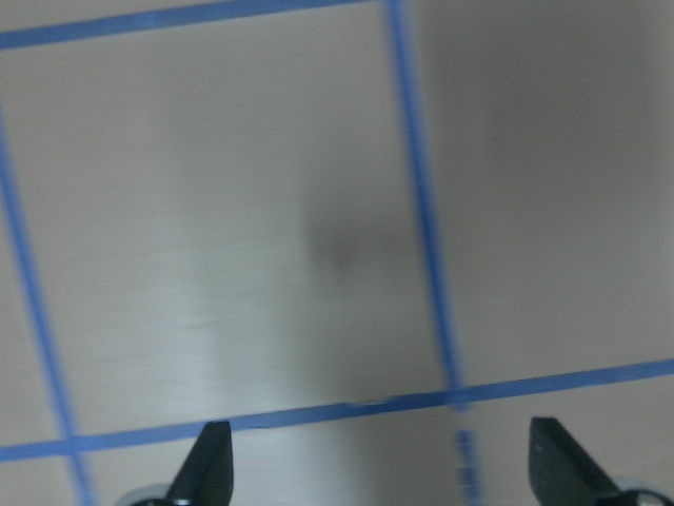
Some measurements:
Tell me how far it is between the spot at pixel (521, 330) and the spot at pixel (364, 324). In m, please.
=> 0.094
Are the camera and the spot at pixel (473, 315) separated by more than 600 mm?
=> No
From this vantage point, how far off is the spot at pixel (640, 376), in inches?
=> 11.7
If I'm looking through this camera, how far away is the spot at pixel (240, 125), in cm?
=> 27.8
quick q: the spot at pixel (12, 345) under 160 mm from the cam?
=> No
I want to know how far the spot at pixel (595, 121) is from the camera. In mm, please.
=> 282
